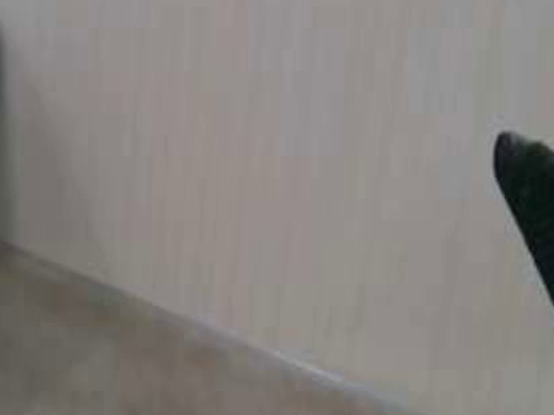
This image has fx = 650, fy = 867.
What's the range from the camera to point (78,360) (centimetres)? approximately 79.1cm
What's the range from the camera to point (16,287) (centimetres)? approximately 88.5cm
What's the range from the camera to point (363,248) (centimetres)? approximately 82.5cm
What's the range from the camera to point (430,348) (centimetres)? approximately 83.6cm
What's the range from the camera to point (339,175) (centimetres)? approximately 80.9cm
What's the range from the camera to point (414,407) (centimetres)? approximately 86.4cm
